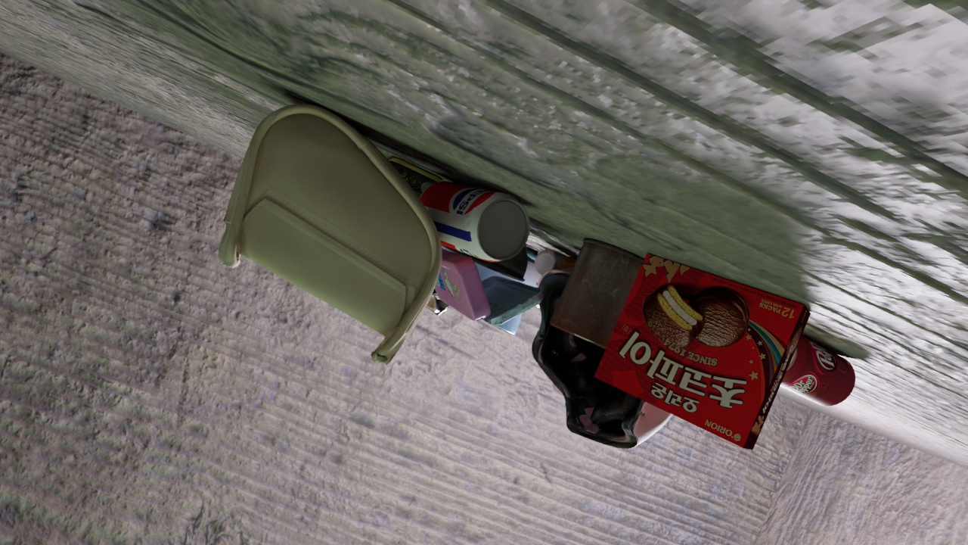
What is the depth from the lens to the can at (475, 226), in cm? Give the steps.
Opposite edges: (420, 199), (529, 226)
Physical span parallel to the image plane ≈ 11.9 cm
Span in the image = √((529 - 420)² + (226 - 199)²) = 112 px
Focal length ≈ 690 px
Distance = focal length × physical span / span in the image = 690 × 11.9 / 112 = 73.3 cm
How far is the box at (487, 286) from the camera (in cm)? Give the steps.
Opposite edges: (441, 260), (538, 304)
Physical span parallel to the image plane ≈ 13.5 cm
Span in the image = √((538 - 441)² + (304 - 260)²) = 107 px
Distance = focal length × physical span / span in the image = 690 × 13.5 / 107 = 87.1 cm
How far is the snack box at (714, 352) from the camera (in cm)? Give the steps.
Opposite edges: (620, 312), (781, 379)
Physical span parallel to the image plane ≈ 16.4 cm
Span in the image = √((781 - 620)² + (379 - 312)²) = 174 px
Distance = focal length × physical span / span in the image = 690 × 16.4 / 174 = 65.0 cm
